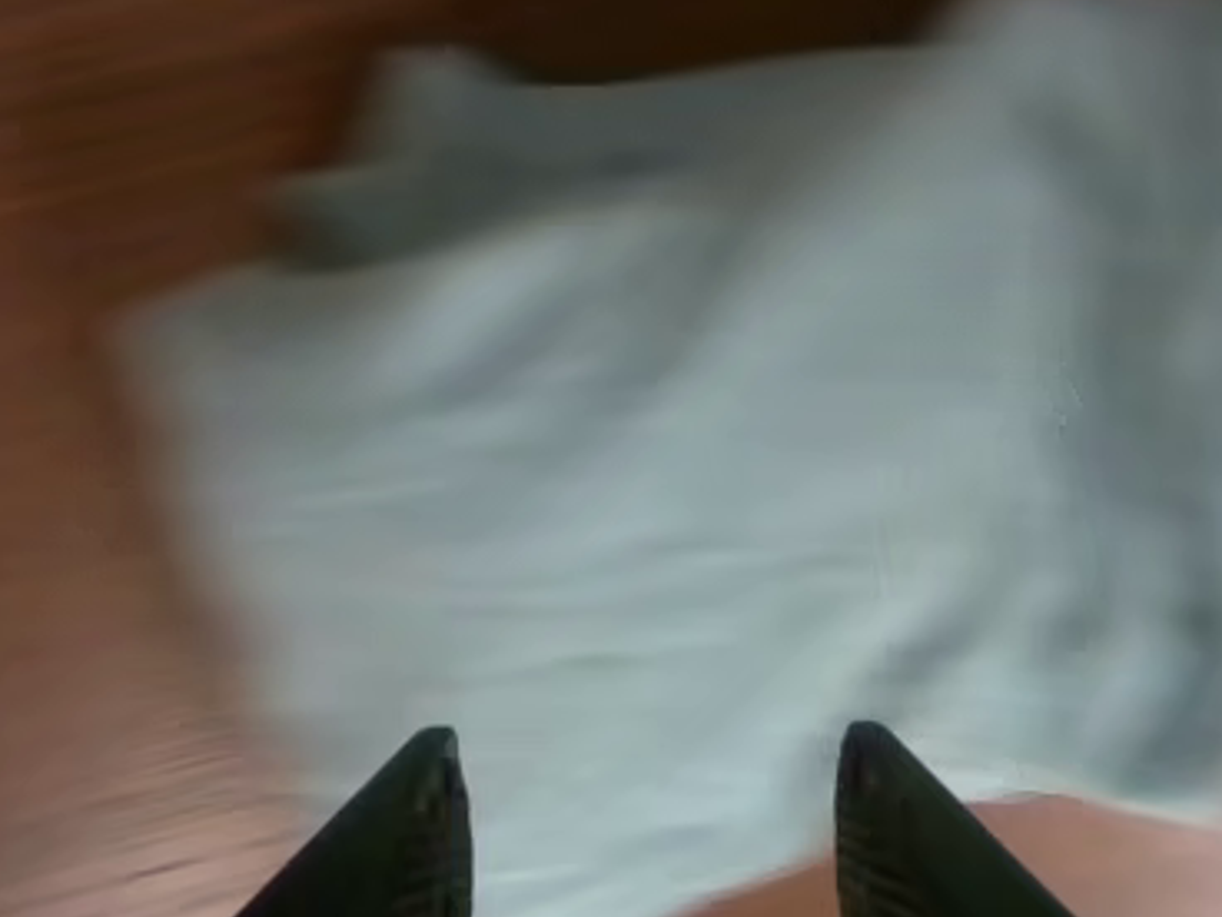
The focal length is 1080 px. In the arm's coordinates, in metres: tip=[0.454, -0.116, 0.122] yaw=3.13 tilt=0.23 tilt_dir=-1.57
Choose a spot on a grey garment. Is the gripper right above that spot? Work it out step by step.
Grey garment: pixel (838, 393)
Spot straight below the gripper: (659, 429)
Offset right in the picture ≈ 0.036 m
Offset up in the picture ≈ 0.007 m
Picture right, in the arm's axes = (cos(yaw), sin(yaw)) = (cos(3.13), sin(3.13)) = (-1.000, 0.012)
Picture up, in the arm's axes = (-sin(yaw), cos(yaw)) = (-0.012, -1.000)
Move = offset right × picture right + offset up × picture up = 0.036 × (-1.000, 0.012) + 0.007 × (-0.012, -1.000) = (-0.036, -0.007) m
New position = tip + move = (0.454, -0.116) + (-0.036, -0.007) = (0.418, -0.123) m
Length of the move = √((-0.036)² + (-0.007)²) = 0.037 m
Lined up (within 0.02 m)? 0.037 ≥ 0.02, so no
